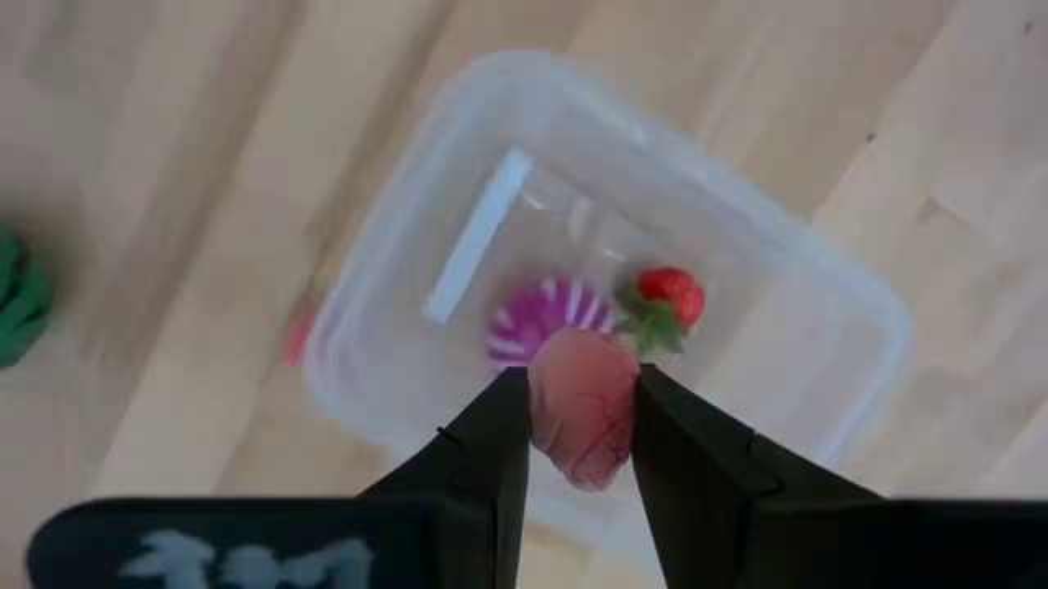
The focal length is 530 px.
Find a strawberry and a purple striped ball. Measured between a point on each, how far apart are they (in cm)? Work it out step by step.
Strawberry: at (664, 300), depth ≈ 22.3 cm
Purple striped ball: at (559, 301), depth ≈ 20.7 cm
Offset in the image plane ≈ 4.5 cm
Depth offset = 22.3 − 20.7 = 1.6 cm
Total distance = √(offset in the image plane² + depth offset²) = √(4.5² + 1.6²) = 4.8 cm
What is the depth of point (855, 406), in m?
0.281
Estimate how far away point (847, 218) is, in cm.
25.3
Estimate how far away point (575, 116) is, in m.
0.225
